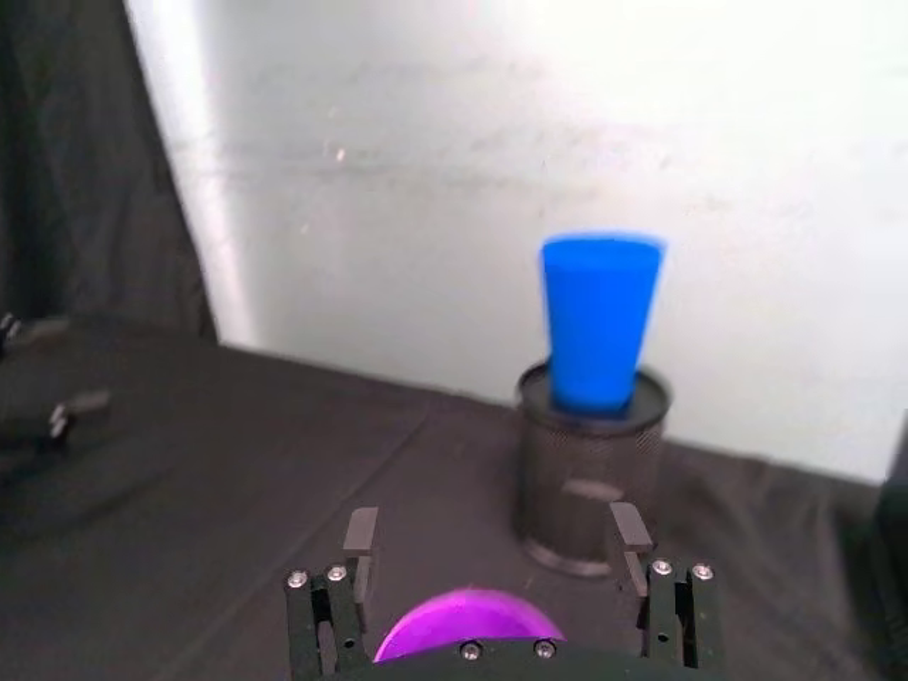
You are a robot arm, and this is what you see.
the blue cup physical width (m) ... 0.048
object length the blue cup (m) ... 0.098
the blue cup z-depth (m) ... 0.259
